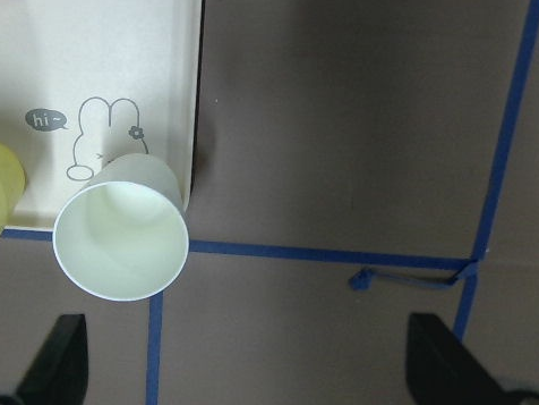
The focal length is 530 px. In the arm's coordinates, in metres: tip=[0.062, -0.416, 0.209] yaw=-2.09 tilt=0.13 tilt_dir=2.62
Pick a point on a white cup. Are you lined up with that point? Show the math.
White cup: at (121, 233)
Going straight down, the gripper lands at: (230, 144)
Gap right in the picture ≈ -0.077 m
Gap up in the picture ≈ -0.057 m
Picture right, in the arm's axes = (cos(yaw), sin(yaw)) = (cos(-2.09), sin(-2.09)) = (-0.496, -0.868)
Picture up, in the arm's axes = (-sin(yaw), cos(yaw)) = (0.868, -0.496)
Move = gap right × picture right + gap up × picture up = -0.077 × (-0.496, -0.868) + (-0.057) × (0.868, -0.496) = (-0.011, 0.095) m
Goal = tip + move = (0.062, -0.416) + (-0.011, 0.095) = (0.051, -0.321) m
Distance to move = √((-0.011)² + 0.095²) = 0.096 m
Lined up (within 0.02 m)? 0.096 ≥ 0.02, so no
